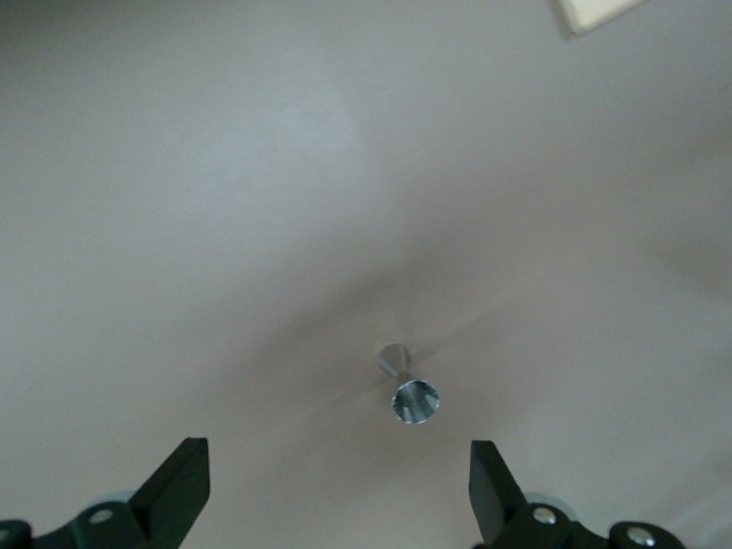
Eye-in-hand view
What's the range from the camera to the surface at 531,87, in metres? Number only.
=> 0.507
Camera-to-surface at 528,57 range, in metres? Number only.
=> 0.499
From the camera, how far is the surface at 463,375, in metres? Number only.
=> 0.570
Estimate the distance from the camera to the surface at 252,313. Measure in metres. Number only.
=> 0.512
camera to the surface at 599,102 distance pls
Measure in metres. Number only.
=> 0.521
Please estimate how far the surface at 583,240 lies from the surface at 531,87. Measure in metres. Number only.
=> 0.198
